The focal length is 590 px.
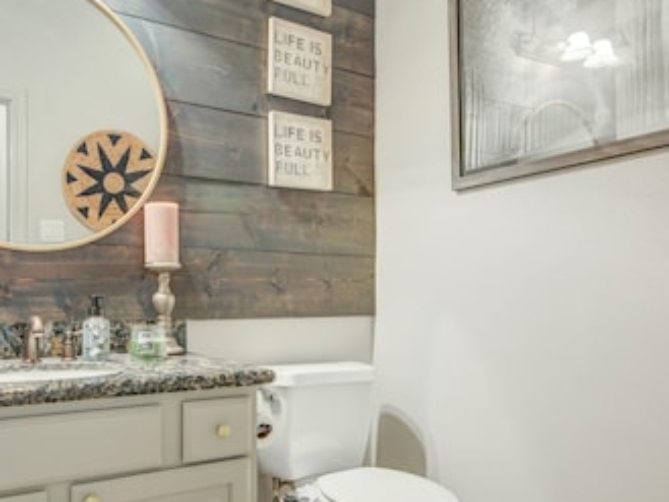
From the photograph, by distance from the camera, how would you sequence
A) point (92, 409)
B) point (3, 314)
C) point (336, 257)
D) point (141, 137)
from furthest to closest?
point (336, 257) → point (141, 137) → point (3, 314) → point (92, 409)

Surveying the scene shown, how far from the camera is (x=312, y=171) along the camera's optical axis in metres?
2.23

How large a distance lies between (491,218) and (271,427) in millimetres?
972

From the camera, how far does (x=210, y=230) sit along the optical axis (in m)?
1.98

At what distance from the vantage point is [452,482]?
200 centimetres

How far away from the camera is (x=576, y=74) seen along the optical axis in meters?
1.76

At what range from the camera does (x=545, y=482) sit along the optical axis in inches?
68.3

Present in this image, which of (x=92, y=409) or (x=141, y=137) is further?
(x=141, y=137)

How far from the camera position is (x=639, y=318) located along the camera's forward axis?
157cm

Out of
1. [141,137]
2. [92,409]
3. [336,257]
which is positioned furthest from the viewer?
[336,257]

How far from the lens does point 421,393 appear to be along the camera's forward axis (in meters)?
2.14

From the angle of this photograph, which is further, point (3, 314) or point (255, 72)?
point (255, 72)

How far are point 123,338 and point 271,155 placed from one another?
826mm

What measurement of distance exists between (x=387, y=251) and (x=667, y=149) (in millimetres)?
1038

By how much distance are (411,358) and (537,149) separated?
85 centimetres

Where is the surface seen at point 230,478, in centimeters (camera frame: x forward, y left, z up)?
(139, 26, -56)

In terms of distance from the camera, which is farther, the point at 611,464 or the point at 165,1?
the point at 165,1

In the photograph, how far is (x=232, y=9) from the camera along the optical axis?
2.09 metres

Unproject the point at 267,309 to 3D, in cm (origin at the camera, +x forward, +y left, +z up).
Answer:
(209, 25, -22)

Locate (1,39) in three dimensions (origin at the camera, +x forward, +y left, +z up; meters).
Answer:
(1.65, 0.94, 0.59)

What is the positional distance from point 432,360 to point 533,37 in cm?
108

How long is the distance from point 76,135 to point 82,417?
0.92 metres

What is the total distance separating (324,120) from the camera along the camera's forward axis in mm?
2283
